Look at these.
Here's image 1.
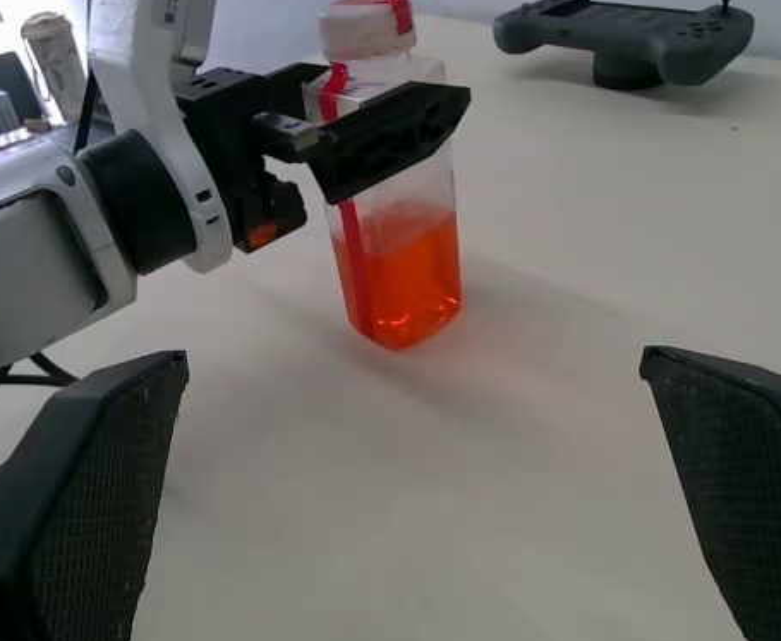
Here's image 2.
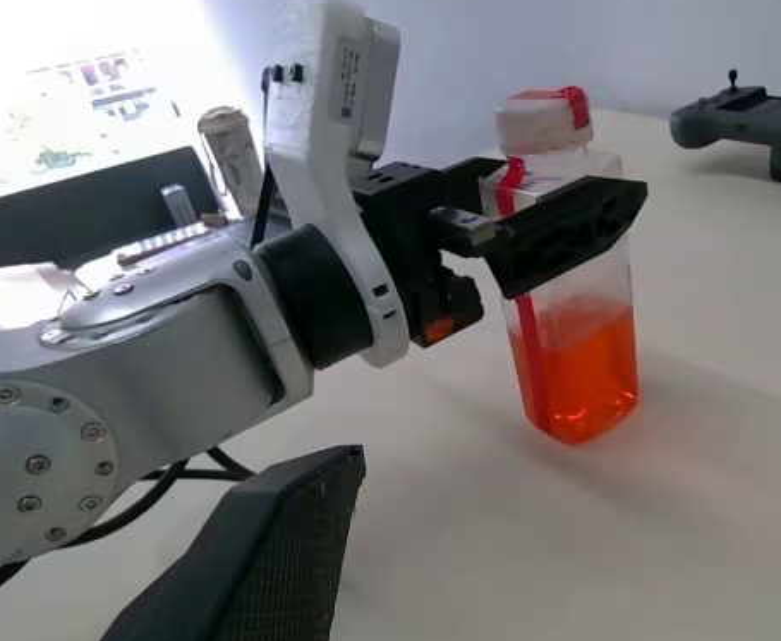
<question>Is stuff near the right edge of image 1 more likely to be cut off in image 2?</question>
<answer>yes</answer>
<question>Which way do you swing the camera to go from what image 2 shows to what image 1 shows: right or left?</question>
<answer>right</answer>
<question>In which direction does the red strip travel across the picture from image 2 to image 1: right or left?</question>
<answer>left</answer>
